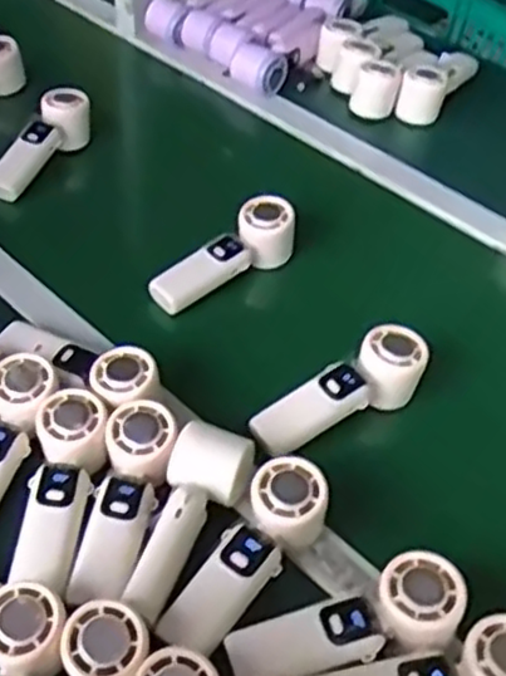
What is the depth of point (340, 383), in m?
0.697
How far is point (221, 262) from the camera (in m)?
0.800
